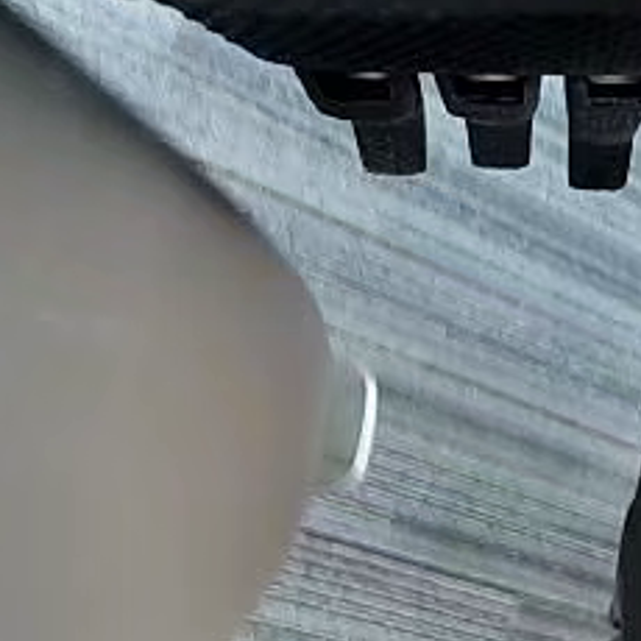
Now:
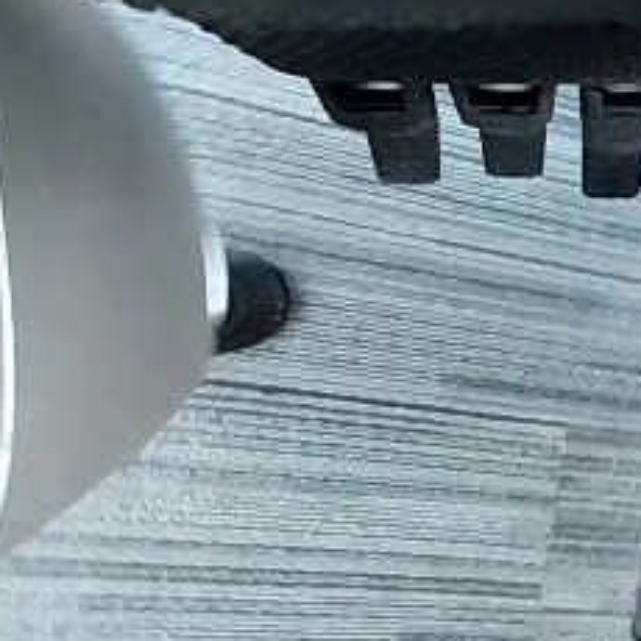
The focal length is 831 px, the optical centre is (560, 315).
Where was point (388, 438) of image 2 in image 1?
[318, 581]
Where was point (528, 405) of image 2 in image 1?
[482, 566]
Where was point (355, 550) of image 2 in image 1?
out of view
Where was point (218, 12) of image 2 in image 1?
on the gripper
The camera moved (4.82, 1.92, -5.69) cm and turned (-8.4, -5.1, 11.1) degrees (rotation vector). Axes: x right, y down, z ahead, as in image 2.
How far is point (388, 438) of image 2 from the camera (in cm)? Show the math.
Same point in image 1: (318, 581)
Lens distortion: small
Corrected for the turn = (318, 581) rotated by (8.4, 5.1, -11.1) degrees = (444, 481)
Shift in x = 444 - 388 = 56 px
Pixels from centre = 444 - 560 = -116 px
Depth = (focal length * move right - pixels from centre * move ahead) / shift = (831 * 4.82 - (-116) * (-5.69)) / 56 = (4005.42 - 660.04) / 56 = 3345.38 / 56 = 59.7 cm
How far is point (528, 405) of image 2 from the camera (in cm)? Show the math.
Same point in image 1: (482, 566)
Lens distortion: small
Corrected for the turn = (482, 566) rotated by (8.4, 5.1, -11.1) degrees = (594, 441)
Shift in x = 594 - 528 = 66 px
Pixels from centre = 594 - 560 = 34 px
Depth = (focal length * move right - pixels from centre * move ahead) / shift = (831 * 4.82 - 34 * (-5.69)) / 66 = (4005.42 - (-193.46)) / 66 = 4198.88 / 66 = 63.6 cm
